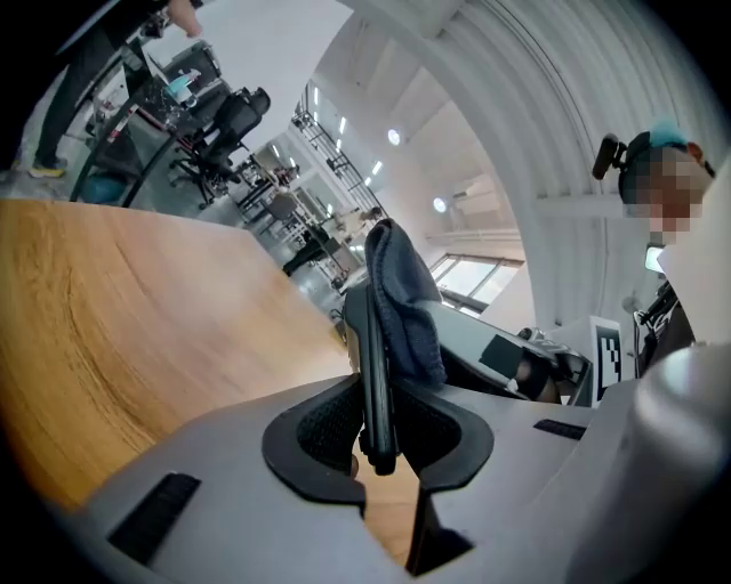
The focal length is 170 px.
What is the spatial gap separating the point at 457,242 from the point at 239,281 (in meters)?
6.74

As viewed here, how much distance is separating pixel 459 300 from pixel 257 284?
4715mm

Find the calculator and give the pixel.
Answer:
[375,388]

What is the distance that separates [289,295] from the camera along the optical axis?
721 millimetres

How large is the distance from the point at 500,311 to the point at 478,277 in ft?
6.25

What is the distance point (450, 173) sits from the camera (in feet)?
15.18

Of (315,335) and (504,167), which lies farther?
(504,167)

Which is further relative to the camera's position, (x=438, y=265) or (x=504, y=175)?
(x=438, y=265)

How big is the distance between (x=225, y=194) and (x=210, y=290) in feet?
10.28

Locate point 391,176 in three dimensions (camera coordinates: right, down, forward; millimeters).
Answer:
(761, -4367, 5847)

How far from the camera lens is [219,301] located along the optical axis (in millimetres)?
303

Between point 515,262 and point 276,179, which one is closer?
point 276,179

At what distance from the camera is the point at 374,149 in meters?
5.32

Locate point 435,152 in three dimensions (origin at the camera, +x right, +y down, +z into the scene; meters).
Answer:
(2.064, -4.452, 4.474)

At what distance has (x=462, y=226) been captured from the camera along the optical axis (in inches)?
219.94

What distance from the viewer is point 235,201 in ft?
7.85

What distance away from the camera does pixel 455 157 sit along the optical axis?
13.466 feet

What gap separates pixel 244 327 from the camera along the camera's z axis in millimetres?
330
